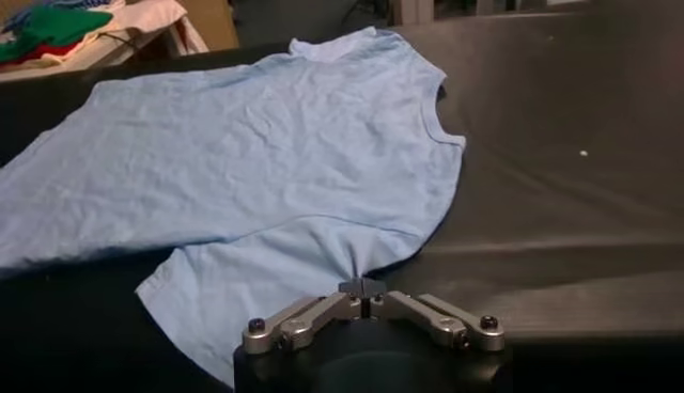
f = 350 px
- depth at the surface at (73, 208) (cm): 38.8
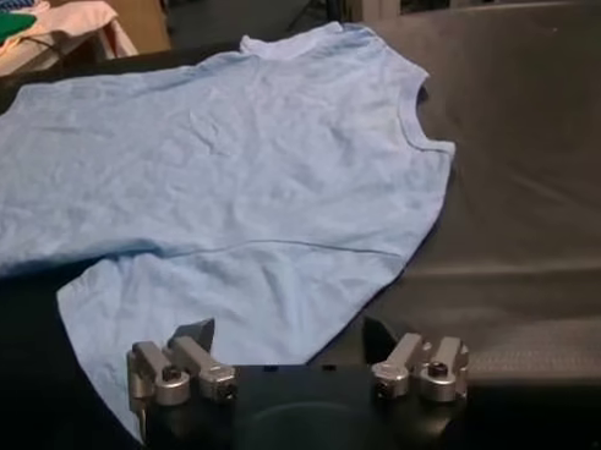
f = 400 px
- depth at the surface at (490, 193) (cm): 30.0
